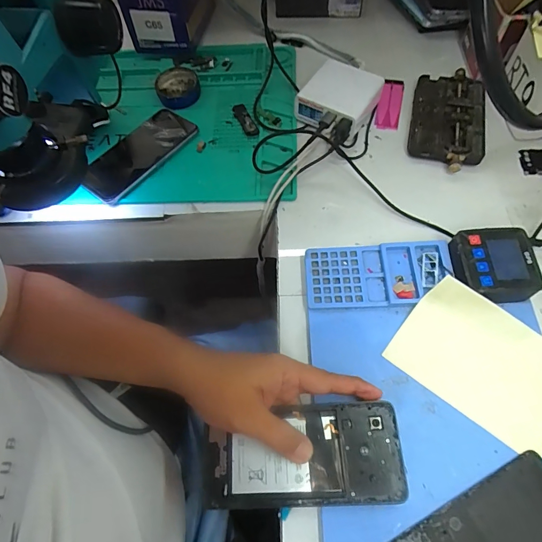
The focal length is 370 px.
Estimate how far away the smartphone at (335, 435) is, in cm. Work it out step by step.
Edges: (204, 461), (402, 454)
Actual size across the line of sight ≈ 16.2 cm
Apparent size = sqrt((402 - 204)^2 + (461 - 454)^2) = 198 px
Depth = focal length * actual size / apparent size = 370 * 16.2 / 198 = 30.3 cm
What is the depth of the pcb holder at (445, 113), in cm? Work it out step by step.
Edges: (459, 68), (459, 170)
Actual size across the line of sight ≈ 13.5 cm
Apparent size = 170 - 68 = 102 px
Depth = focal length * actual size / apparent size = 370 * 13.5 / 102 = 49.0 cm
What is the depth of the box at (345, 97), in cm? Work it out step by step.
Edges: (300, 89), (370, 114)
Actual size across the line of sight ≈ 10.1 cm
Apparent size = sqrt((370 - 300)^2 + (114 - 89)^2) = 74 px
Depth = focal length * actual size / apparent size = 370 * 10.1 / 74 = 50.5 cm
